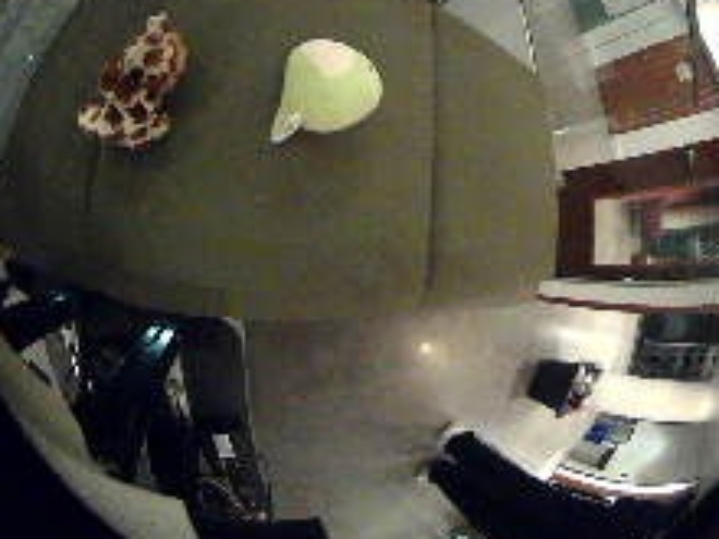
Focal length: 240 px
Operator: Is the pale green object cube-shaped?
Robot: No, it's rounded with a narrow tip.
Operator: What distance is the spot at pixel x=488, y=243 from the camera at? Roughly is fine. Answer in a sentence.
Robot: Seen from the camera, the spot at pixel x=488, y=243 lies at a depth of 50 cm.
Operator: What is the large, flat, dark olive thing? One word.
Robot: Table
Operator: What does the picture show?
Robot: A wide-angle view of a dark olive surface holding a brown-and-cream patterned object and a pale green rounded one, with a cluttered room around it.
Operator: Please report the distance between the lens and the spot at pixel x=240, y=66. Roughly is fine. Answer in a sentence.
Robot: The spot at pixel x=240, y=66 lies at roughly 26 cm from the camera.
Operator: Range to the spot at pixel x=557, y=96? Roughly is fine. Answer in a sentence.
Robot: The scene depth at the spot at pixel x=557, y=96 is 131 cm.
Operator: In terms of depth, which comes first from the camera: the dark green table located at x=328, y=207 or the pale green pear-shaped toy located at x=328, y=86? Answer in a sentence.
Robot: Comparing how far the dark green table located at x=328, y=207 and the pale green pear-shaped toy located at x=328, y=86 are from the camera, the nearer is the pale green pear-shaped toy.
